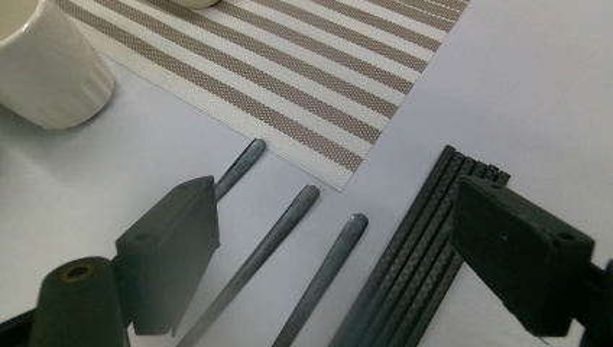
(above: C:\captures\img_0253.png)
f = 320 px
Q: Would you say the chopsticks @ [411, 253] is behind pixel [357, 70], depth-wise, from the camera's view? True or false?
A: False
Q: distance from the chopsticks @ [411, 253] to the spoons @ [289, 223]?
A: About 6.6 cm
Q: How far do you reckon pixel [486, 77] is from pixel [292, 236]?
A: About 16.9 cm
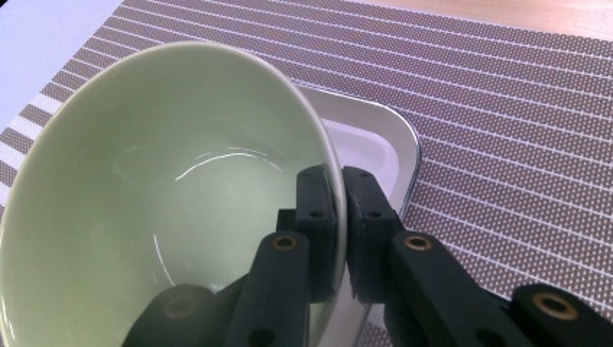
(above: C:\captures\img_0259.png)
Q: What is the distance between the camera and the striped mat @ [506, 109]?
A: About 16.7 cm
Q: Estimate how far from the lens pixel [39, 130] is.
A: About 23.0 cm
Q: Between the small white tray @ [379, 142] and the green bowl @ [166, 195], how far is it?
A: About 11.6 cm
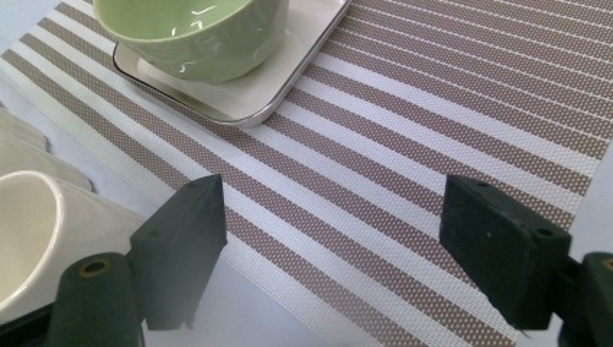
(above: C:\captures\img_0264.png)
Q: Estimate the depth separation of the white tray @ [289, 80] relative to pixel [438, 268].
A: About 4.1 cm
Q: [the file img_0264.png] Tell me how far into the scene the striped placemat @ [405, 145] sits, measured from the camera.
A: About 18.3 cm
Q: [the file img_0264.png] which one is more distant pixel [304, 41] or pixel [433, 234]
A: Pixel [304, 41]
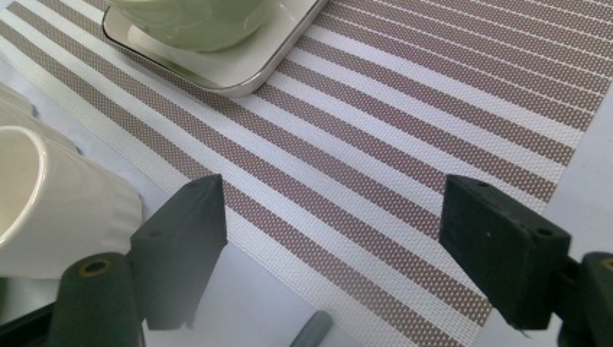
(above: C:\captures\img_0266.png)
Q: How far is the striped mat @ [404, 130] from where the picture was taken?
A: About 17.9 cm
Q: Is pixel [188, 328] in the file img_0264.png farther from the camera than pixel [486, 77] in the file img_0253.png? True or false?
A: False
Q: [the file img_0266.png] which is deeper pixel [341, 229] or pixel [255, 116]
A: Pixel [255, 116]
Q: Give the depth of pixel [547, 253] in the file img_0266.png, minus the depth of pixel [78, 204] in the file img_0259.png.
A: -6.9 cm
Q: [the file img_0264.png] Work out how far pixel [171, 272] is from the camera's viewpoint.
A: About 6.8 cm
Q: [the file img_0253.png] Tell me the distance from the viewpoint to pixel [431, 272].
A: About 15.7 cm
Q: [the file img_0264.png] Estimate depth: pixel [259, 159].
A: About 19.8 cm
